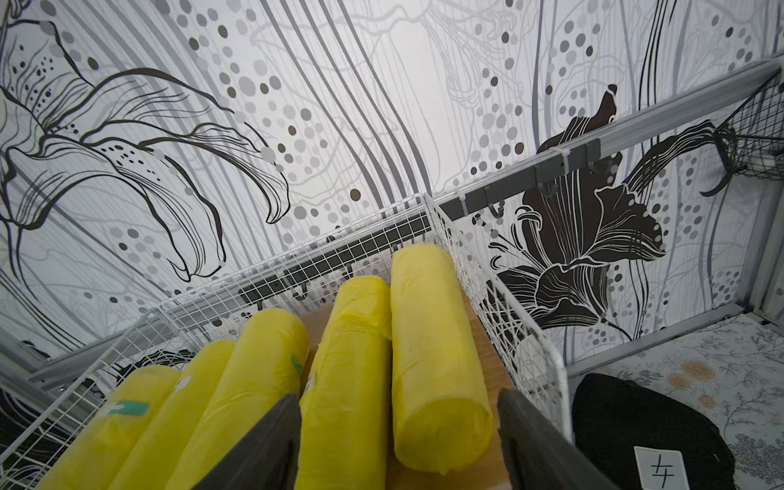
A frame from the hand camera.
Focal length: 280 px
Left of the end effector or right of it, where's the end roll? Format: JSON
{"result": "right"}
how far do the fingers have to go forward to get to the end roll
Answer in mm. Format: JSON
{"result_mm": 41}
